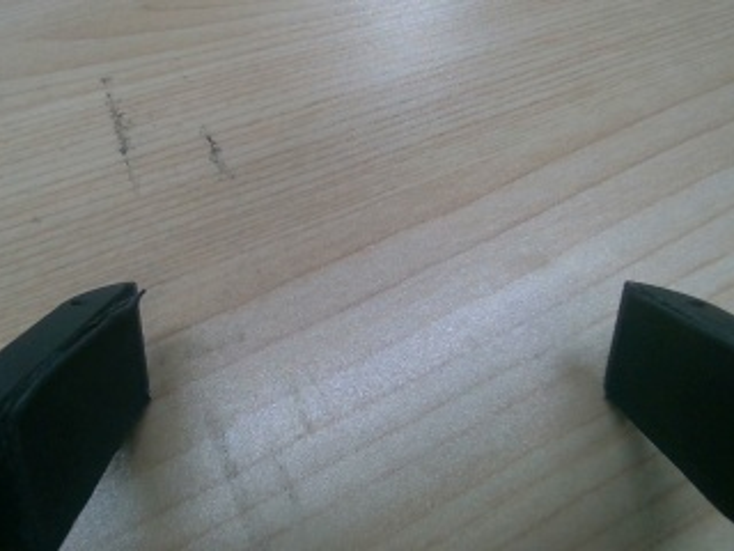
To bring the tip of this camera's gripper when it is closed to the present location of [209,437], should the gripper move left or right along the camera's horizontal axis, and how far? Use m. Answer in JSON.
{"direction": "left", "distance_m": 0.029}

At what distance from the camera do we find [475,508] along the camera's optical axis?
9.1cm

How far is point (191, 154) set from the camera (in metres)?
0.122

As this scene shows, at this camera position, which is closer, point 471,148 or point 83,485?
point 83,485

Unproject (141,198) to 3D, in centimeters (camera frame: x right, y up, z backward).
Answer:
(-5.4, 1.9, -11.5)

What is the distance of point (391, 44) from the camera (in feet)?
0.471

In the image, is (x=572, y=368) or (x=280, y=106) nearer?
(x=572, y=368)

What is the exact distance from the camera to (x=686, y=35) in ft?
0.497

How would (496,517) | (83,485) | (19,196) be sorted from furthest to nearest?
1. (19,196)
2. (496,517)
3. (83,485)

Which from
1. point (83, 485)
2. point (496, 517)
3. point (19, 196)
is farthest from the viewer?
point (19, 196)

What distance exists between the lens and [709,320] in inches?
2.85

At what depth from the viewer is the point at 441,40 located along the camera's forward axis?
0.478 ft

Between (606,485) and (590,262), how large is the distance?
0.046 meters

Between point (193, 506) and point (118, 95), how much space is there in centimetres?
10.7

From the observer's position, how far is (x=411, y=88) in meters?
0.136

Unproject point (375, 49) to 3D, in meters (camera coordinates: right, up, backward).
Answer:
(0.002, 0.065, -0.143)

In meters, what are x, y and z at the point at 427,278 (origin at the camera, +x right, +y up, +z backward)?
(0.013, -0.001, -0.111)

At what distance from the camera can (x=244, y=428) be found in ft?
0.307

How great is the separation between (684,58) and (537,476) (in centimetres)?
12.5

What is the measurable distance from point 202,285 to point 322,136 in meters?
0.049

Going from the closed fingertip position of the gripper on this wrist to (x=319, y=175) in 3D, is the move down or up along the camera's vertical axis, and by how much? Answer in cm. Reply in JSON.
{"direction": "up", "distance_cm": 3.2}

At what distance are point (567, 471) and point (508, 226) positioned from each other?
53 millimetres

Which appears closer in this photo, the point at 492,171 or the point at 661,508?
the point at 661,508

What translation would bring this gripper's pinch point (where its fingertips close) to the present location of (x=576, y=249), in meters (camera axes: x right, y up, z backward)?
(0.048, 0.013, -0.003)

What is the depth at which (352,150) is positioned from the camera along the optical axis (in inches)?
4.94

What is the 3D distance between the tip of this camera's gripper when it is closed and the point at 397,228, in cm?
2.0

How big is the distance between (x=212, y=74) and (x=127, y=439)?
0.098 m
